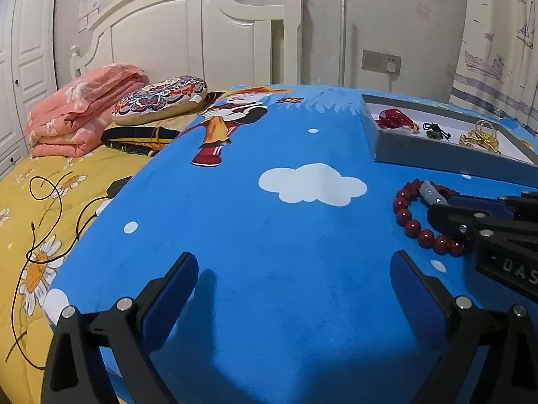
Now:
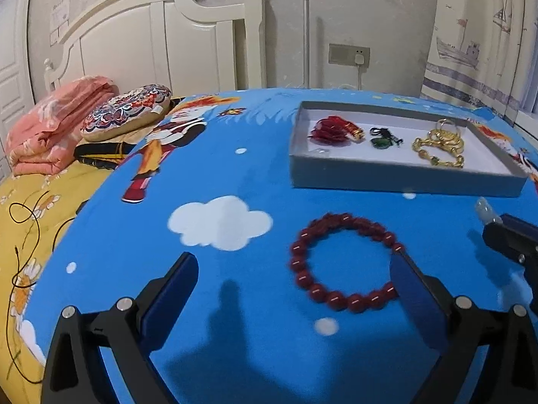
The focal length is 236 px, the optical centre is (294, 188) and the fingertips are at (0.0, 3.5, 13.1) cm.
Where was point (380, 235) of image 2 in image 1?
[458, 199]
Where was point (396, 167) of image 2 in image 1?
[461, 149]
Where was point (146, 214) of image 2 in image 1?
[225, 177]
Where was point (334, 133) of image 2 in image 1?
[396, 123]
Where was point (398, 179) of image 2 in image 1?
[459, 161]
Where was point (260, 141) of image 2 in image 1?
[328, 125]
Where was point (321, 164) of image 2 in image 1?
[404, 140]
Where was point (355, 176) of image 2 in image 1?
[428, 154]
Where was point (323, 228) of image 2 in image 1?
[415, 190]
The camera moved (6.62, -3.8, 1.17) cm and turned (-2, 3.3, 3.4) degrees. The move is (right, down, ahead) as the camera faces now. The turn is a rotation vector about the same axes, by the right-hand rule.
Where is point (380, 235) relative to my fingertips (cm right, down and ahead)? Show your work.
In image 1: (458, 199)
Lens distortion: too large to triangulate
Estimated depth ≈ 16.1 cm
Right of the camera ≈ 6.3 cm
Down from the camera ≈ 3.4 cm
From the fingertips = (right, down, depth) - fingertips = (6.3, 3.4, 16.1) - (0.0, 3.5, 13.1) = (6.3, -0.1, 3.0) cm
Is that point where the fingertips would close? no
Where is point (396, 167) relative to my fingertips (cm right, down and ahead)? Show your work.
In image 1: (461, 149)
Lens distortion: too large to triangulate
Estimated depth ≈ 18.9 cm
Right of the camera ≈ 8.9 cm
Down from the camera ≈ -1.9 cm
From the fingertips = (right, down, depth) - fingertips = (8.9, -1.9, 18.9) - (0.0, 3.5, 13.1) = (8.9, -5.4, 5.8) cm
Is that point where the fingertips would close? no
